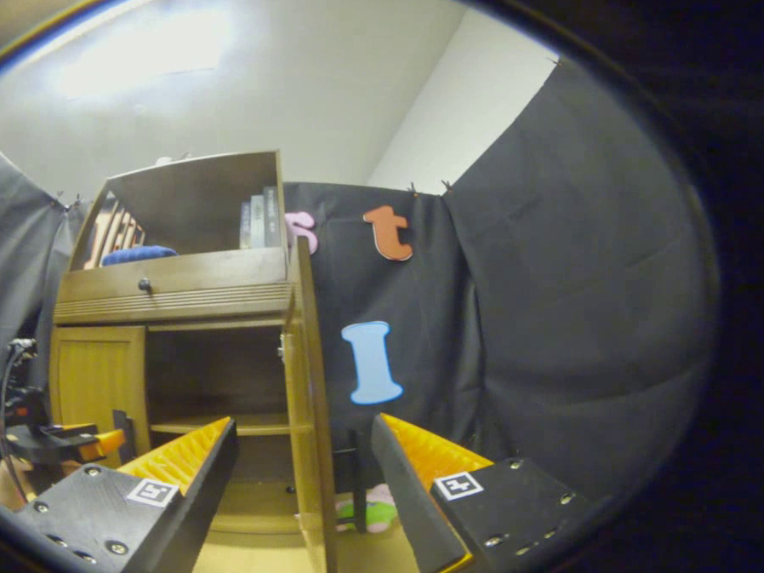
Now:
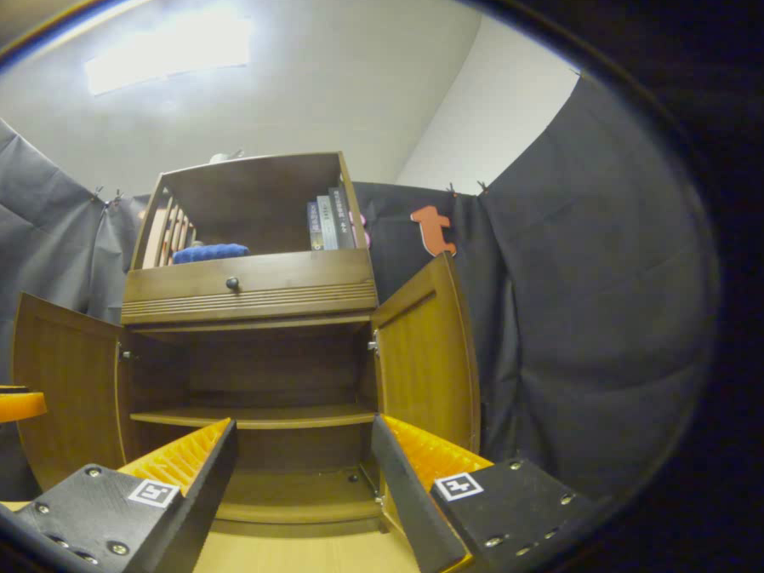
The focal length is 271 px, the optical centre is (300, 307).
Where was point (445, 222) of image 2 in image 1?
[401, 223]
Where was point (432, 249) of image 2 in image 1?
[385, 251]
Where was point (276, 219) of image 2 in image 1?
[216, 220]
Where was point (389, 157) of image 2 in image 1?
[358, 160]
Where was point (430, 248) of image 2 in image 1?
[383, 250]
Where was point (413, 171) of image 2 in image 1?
[383, 173]
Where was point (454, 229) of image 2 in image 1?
[412, 230]
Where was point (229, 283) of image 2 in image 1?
[141, 285]
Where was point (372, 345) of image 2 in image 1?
[280, 351]
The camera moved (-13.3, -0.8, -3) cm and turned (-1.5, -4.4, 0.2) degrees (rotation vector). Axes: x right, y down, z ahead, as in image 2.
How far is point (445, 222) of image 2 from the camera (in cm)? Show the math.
Same point in image 1: (401, 223)
Lens distortion: too large to triangulate
Depth by eye ≈ 106.3 cm
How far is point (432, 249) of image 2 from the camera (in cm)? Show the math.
Same point in image 1: (385, 251)
Lens distortion: too large to triangulate
Depth by eye ≈ 101.5 cm
